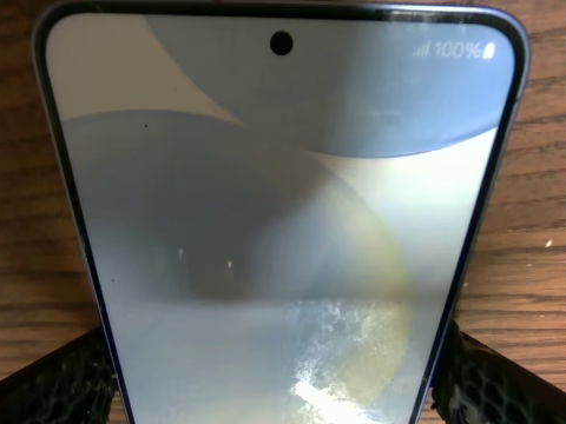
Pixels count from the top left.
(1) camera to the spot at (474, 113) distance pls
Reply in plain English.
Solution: I'd estimate 0.065 meters.
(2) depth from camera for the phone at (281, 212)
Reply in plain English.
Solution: About 0.073 meters.
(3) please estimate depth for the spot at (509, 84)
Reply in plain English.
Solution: Estimated at 0.063 meters.
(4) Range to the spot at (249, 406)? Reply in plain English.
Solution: It's 0.096 meters away.
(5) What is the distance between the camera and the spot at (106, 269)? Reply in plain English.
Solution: The depth is 0.078 meters.
